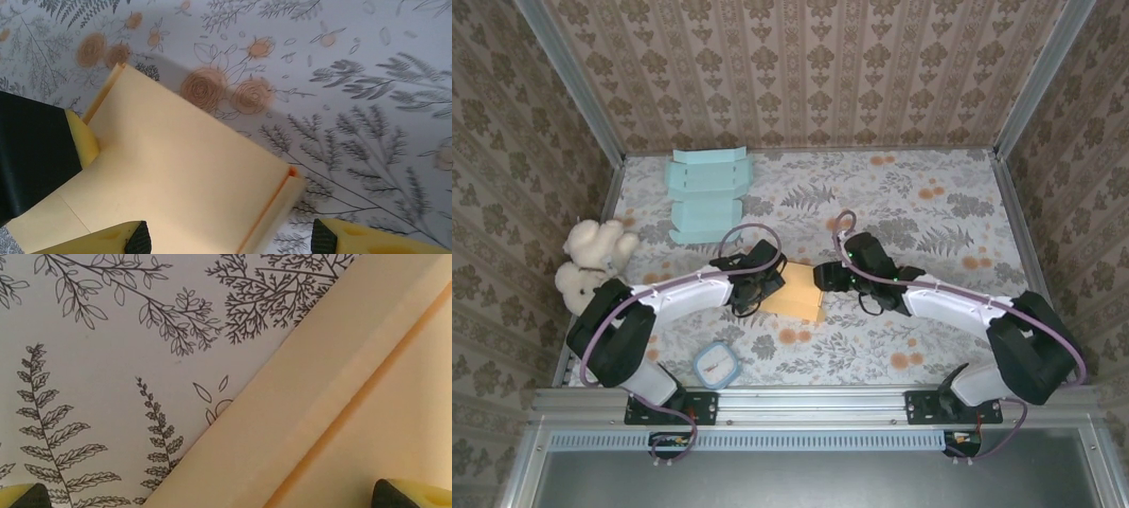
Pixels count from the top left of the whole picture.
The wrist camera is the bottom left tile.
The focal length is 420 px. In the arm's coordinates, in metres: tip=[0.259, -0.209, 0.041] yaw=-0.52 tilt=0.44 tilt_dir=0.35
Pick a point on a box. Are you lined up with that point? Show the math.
Box: pixel (367, 413)
Going straight down, the gripper lands at: (208, 502)
Offset right in the picture ≈ 0.034 m
Offset up in the picture ≈ 0.019 m
Picture right, in the arm's axes = (cos(yaw), sin(yaw)) = (cos(-0.52), sin(-0.52)) = (0.868, -0.497)
Picture up, in the arm's axes = (-sin(yaw), cos(yaw)) = (0.497, 0.868)
Move = offset right * picture right + offset up * picture up = 0.034 * (0.868, -0.497) + 0.019 * (0.497, 0.868) = (0.039, 0.000) m
New position = tip + move = (0.259, -0.209) + (0.039, 0.000) = (0.298, -0.209) m
Length of the move = sqrt(0.039^2 + 0.000^2) = 0.039 m
Lined up (within 0.02 m)? 0.039 >= 0.02, so no
